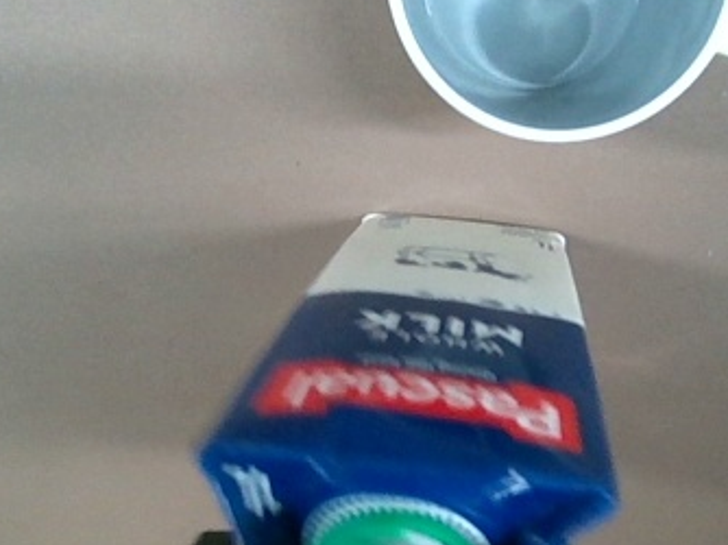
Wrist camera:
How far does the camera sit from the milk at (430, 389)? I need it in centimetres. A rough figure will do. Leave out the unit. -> 14
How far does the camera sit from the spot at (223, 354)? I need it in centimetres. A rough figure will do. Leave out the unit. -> 33
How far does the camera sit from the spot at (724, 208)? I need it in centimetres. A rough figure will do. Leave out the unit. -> 29
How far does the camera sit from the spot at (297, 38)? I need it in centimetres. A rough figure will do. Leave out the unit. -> 30
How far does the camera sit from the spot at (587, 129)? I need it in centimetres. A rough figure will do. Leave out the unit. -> 21
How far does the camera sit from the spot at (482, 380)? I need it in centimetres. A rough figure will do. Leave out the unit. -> 14
